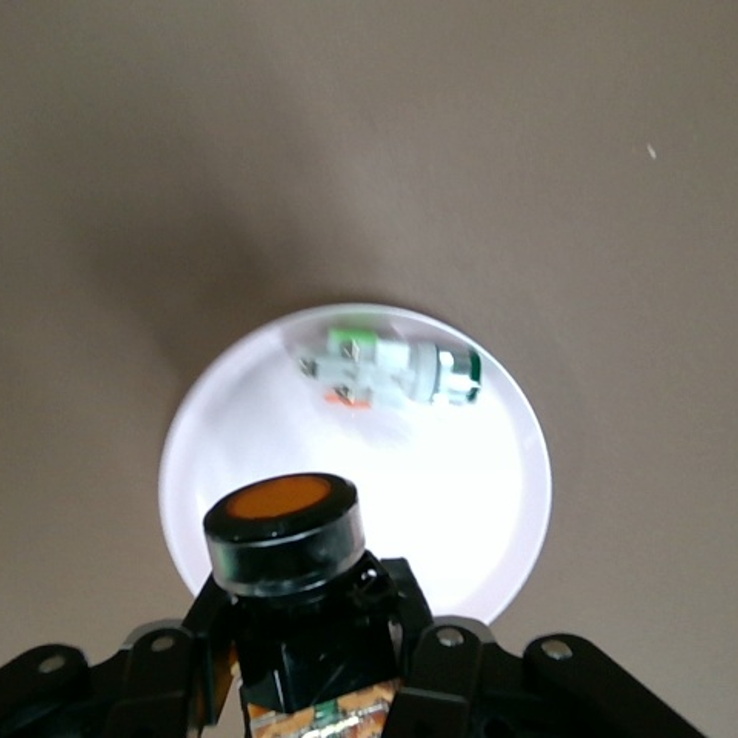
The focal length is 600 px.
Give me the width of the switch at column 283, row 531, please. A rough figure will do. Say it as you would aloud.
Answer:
three centimetres
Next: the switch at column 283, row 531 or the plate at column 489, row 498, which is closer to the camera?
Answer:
the switch
